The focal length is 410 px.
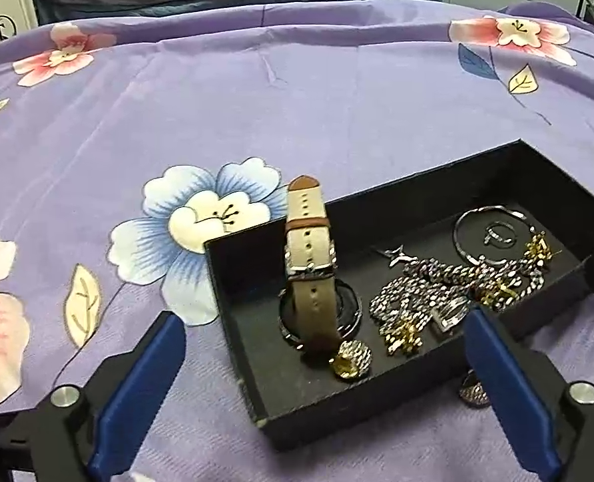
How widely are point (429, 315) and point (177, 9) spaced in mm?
1078

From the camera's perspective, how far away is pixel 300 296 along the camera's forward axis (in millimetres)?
161

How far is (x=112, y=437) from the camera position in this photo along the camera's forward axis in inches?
2.70

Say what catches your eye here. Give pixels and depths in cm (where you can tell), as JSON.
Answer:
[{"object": "tan-strap watch", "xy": [310, 258], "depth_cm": 15.9}, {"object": "round glittery stud", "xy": [351, 359], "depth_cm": 17.6}, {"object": "bedspread", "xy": [260, 98], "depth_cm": 35.7}, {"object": "silver bangle", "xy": [493, 234]}, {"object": "black tray", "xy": [247, 371]}]

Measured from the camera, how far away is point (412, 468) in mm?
145

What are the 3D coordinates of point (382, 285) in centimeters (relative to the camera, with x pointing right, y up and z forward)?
(4.4, -2.4, 20.8)

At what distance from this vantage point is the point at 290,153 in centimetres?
29.9

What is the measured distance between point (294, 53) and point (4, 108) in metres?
0.367

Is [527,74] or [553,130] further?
[527,74]

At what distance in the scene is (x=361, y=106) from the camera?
0.333 meters

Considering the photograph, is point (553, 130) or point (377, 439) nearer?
point (377, 439)

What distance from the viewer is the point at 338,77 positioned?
37.2cm

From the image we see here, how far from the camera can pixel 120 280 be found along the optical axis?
8.93 inches

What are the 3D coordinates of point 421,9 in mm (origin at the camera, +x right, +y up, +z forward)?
(160, 300, 453)

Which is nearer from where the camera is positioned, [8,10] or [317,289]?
[317,289]

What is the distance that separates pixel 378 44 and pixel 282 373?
372 mm

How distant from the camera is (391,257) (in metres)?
0.220

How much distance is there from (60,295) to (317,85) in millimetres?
285
